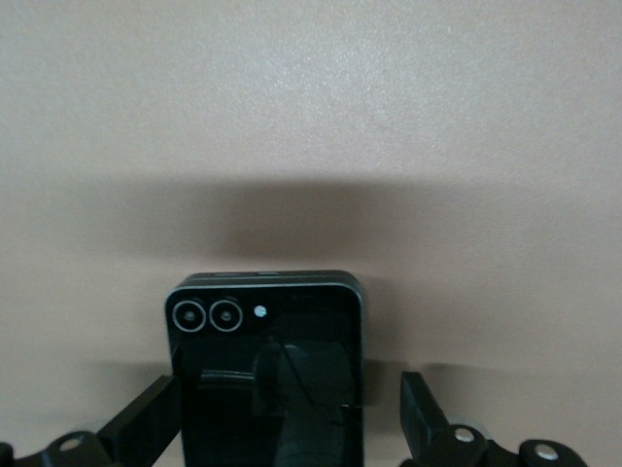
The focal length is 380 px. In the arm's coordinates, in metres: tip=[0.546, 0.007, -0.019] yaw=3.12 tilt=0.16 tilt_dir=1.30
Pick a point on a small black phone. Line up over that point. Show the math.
Small black phone: at (267, 375)
Spot straight below the gripper: (290, 380)
Offset right in the image: about -0.005 m
Offset up in the image: about 0.018 m
Image right, in the arm's axes = (cos(yaw), sin(yaw)) = (cos(3.12), sin(3.12)) = (-1.000, 0.022)
Image up, in the arm's axes = (-sin(yaw), cos(yaw)) = (-0.022, -1.000)
Move = offset right * image right + offset up * image up = -0.005 * (-1.000, 0.022) + 0.018 * (-0.022, -1.000) = (0.005, -0.018) m
Target = tip + move = (0.546, 0.007) + (0.005, -0.018) = (0.551, -0.011) m
Length of the move = sqrt(0.005^2 + (-0.018)^2) = 0.019 m
Lined up to begin with (within 0.02 m)? 0.019 < 0.02, so yes
